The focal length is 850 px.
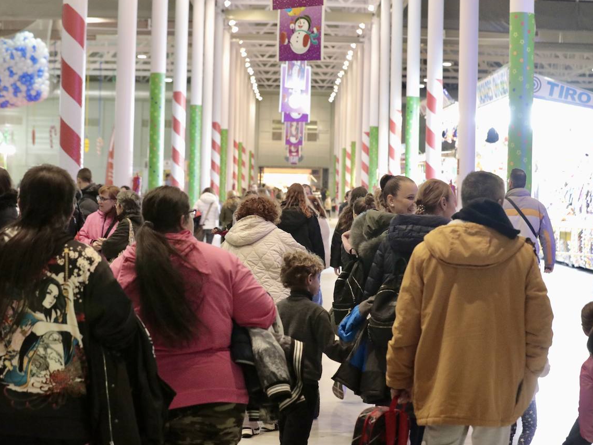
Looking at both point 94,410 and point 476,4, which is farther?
point 476,4

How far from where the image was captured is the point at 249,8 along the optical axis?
2884 centimetres

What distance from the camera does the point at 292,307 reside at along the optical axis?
4304 millimetres

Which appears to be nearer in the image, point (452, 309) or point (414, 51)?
point (452, 309)

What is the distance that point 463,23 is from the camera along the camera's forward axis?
13745 millimetres

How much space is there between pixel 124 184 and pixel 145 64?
21460 mm

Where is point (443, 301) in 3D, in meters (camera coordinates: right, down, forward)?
(0.52, 0.28, 3.04)

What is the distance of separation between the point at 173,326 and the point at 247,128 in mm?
42233

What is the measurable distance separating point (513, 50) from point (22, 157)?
24006mm

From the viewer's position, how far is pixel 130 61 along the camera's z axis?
15.3 metres

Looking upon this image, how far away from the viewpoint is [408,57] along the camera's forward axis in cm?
1977

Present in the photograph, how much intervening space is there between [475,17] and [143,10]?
40.9 ft

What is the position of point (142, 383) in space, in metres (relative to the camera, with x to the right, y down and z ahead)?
(-0.45, 0.47, 2.49)

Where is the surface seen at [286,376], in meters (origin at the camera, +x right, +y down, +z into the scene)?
(-0.03, 0.52, 2.86)

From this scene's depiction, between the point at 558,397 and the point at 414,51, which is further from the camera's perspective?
the point at 414,51

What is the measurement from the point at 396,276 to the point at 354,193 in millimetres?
4576

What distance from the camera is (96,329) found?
241cm

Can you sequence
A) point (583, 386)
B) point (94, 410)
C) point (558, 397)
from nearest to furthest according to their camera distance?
point (94, 410)
point (583, 386)
point (558, 397)

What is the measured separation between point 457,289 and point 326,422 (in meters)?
2.73

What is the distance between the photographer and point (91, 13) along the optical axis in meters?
22.3

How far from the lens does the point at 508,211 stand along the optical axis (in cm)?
775

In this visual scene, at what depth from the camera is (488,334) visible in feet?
9.90

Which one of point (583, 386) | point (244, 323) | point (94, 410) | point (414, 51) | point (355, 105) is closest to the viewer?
point (94, 410)
